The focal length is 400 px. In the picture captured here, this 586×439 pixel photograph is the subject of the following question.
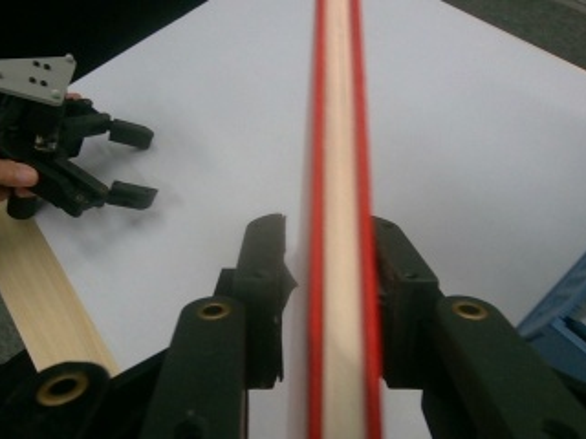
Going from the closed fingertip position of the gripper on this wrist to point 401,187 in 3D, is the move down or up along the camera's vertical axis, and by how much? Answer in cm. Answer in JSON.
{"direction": "up", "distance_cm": 3.5}

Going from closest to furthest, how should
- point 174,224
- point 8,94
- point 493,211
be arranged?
point 8,94 → point 493,211 → point 174,224

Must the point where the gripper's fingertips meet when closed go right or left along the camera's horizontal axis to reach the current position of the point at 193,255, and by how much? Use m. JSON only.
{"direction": "left", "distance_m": 0.094}

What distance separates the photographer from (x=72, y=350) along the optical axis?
33.7cm

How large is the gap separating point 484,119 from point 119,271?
36.5 cm

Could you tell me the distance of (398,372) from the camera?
0.257 ft

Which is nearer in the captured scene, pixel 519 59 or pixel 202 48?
pixel 519 59

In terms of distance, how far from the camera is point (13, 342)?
1029 mm

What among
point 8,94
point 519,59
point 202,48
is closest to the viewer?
point 8,94

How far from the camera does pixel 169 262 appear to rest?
0.350m

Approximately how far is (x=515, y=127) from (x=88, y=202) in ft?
1.260

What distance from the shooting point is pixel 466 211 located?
1.108 ft

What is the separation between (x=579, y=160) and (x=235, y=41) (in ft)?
1.231

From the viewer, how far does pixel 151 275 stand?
0.345 meters

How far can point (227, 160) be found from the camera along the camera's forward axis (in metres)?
0.392

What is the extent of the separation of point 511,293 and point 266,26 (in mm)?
389

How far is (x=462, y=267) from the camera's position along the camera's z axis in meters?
0.316

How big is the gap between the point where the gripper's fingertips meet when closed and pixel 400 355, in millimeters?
43

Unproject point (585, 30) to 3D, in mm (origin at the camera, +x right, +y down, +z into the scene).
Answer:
(929, -604, 1281)

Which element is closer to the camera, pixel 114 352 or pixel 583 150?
pixel 114 352

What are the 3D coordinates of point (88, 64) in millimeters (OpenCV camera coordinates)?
(-288, -219, 552)

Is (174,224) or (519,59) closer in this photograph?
(174,224)

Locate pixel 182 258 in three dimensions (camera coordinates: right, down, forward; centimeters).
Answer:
(-9.8, 3.5, 35.0)

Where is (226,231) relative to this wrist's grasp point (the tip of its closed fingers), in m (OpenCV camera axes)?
(-0.066, 0.004, 0.245)

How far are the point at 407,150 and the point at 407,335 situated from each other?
320 millimetres

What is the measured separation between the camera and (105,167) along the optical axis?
407mm

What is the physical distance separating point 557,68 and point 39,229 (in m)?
0.542
